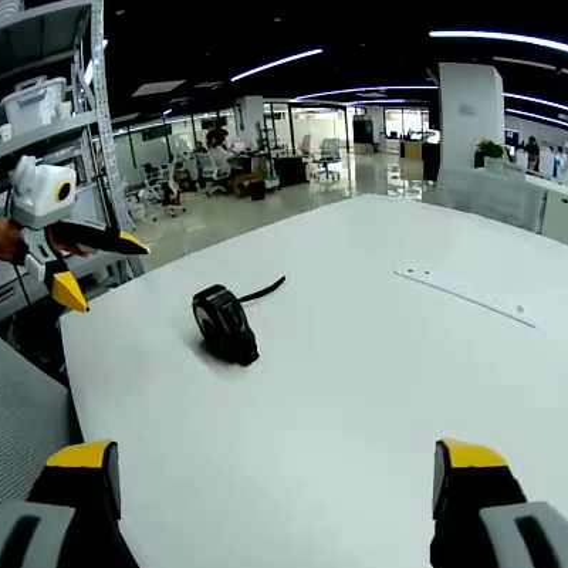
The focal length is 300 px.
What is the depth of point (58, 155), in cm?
146.7
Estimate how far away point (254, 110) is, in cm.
530.1
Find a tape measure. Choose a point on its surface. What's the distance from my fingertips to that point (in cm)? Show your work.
Where the fingertips would meet: at (288, 440), depth ≈ 12.5 cm
Tape measure: at (226, 324), depth ≈ 36.2 cm
Ahead = object depth − fingertip depth = 36.2 − 12.5 = 23.7 cm
Right of the fingertips ≈ -6.9 cm
Down from the fingertips ≈ -3.6 cm
Distance = √(ahead² + right² + down²) = √(23.7² + (-6.9)² + (-3.6)²) = 24.9 cm
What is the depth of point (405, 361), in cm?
35.2
